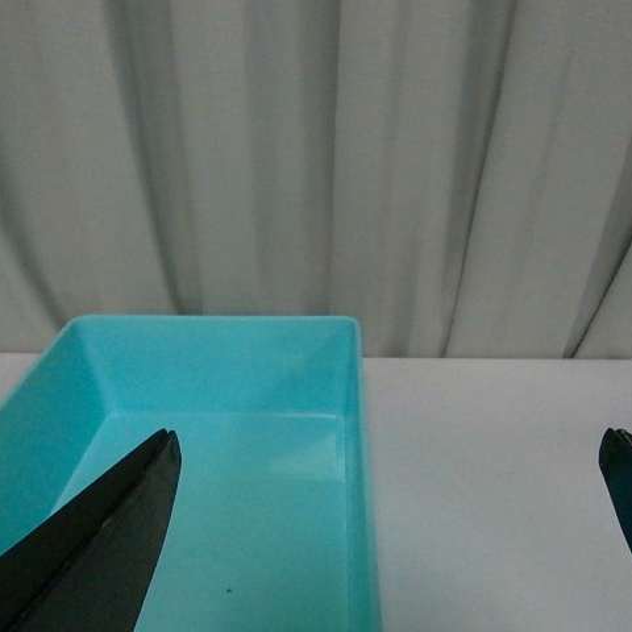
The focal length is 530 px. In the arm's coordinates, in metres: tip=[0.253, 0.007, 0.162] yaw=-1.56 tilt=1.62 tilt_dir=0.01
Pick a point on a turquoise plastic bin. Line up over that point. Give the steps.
Turquoise plastic bin: at (270, 545)
Where the gripper would land: below the image
Gap right in the image ≈ -0.049 m
Gap up in the image ≈ 0.179 m
Image right, in the arm's axes = (cos(yaw), sin(yaw)) = (cos(-1.56), sin(-1.56)) = (0.011, -1.000)
Image up, in the arm's axes = (-sin(yaw), cos(yaw)) = (1.000, 0.011)
Move = gap right × image right + gap up × image up = -0.049 × (0.011, -1.000) + 0.179 × (1.000, 0.011) = (0.178, 0.051) m
Goal = tip + move = (0.253, 0.007) + (0.178, 0.051) = (0.431, 0.058) m
Distance to move = √(0.178² + 0.051²) = 0.185 m
Lined up before the move (within 0.02 m)? 0.185 ≥ 0.02, so no
